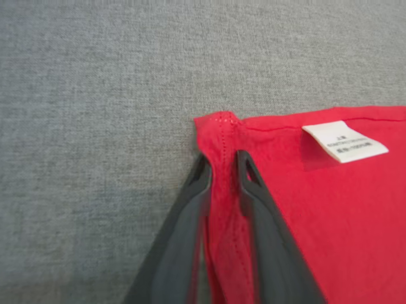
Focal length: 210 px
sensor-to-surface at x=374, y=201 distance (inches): 4.2
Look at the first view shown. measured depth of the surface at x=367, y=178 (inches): 4.3
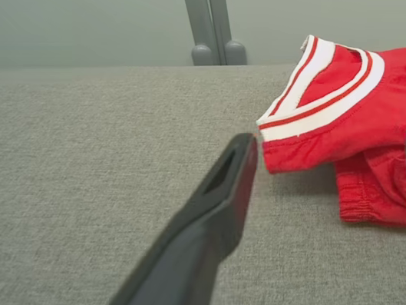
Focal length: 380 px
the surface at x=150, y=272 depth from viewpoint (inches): 3.1
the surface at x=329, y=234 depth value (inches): 8.8
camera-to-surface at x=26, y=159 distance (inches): 13.1
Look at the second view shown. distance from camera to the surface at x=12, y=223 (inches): 11.2
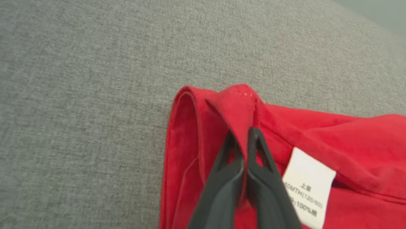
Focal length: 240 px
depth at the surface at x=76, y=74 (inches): 5.5
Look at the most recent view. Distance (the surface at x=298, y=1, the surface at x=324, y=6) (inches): 2.0
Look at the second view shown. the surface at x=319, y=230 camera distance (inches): 8.9
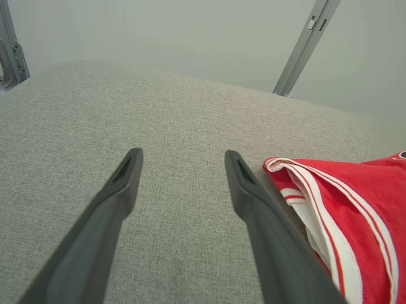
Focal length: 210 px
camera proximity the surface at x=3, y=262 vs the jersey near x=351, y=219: surface at x=3, y=262
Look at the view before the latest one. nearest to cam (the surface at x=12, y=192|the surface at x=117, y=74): surface at x=12, y=192
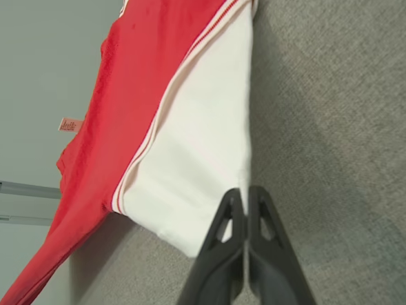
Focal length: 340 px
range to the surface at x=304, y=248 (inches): 5.5
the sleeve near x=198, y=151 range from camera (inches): 6.6
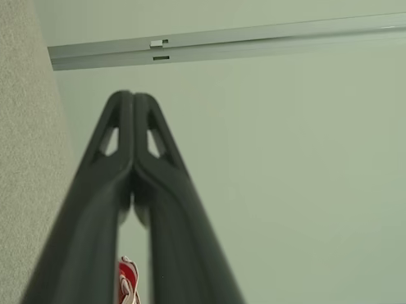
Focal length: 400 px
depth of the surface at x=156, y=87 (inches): 33.6
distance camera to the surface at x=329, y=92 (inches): 36.0
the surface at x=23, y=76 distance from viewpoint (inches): 13.0
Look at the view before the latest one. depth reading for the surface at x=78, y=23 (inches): 30.7
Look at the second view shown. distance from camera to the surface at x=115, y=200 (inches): 11.0
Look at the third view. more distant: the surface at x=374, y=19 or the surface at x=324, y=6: surface at x=374, y=19
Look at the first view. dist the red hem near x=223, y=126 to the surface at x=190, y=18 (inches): 2.7
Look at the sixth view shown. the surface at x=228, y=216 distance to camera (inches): 45.0
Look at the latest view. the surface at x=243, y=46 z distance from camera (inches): 32.1
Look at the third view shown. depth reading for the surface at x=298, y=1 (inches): 11.1
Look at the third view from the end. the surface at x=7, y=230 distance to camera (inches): 5.5
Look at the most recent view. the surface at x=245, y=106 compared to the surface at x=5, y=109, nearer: surface at x=5, y=109
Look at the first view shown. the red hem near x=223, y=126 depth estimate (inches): 3.9
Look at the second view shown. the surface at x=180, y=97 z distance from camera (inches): 14.7
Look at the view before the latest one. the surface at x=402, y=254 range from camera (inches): 4.2
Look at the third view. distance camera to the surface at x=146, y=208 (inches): 4.5
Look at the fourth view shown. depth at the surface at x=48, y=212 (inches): 6.2
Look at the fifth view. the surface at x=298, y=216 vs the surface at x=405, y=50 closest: surface at x=405, y=50
